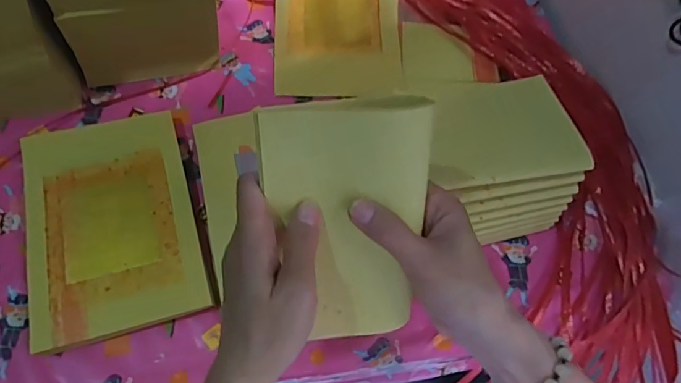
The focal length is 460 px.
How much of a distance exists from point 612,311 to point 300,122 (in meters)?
0.384

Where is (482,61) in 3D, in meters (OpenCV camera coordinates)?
(0.179, -0.165, 0.599)

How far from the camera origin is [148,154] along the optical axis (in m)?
0.477

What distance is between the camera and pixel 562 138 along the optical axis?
1.492 feet

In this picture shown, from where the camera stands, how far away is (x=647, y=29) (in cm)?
51.5

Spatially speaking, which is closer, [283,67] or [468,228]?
[468,228]

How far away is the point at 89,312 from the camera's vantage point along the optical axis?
0.399m

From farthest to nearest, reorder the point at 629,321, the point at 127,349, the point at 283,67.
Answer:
the point at 283,67, the point at 629,321, the point at 127,349

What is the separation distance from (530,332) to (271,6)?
51.3 centimetres

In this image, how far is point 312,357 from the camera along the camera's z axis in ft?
1.387

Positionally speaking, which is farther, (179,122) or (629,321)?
(179,122)

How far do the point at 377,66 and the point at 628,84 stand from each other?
28.8 centimetres

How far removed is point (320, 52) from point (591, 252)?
0.387m

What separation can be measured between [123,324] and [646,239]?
0.520 meters

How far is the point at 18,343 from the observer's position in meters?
0.395

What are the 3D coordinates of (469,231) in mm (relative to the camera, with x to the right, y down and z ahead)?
(83, 26, 303)

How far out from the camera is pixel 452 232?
296 mm

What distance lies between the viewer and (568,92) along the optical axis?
561 millimetres

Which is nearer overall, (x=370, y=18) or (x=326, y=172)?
(x=326, y=172)

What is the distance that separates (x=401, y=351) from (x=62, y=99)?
1.517 feet

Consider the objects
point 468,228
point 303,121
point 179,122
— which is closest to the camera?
point 303,121

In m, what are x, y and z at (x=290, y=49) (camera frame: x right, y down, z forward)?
(-0.065, -0.182, 0.585)

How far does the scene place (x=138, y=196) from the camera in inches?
17.91
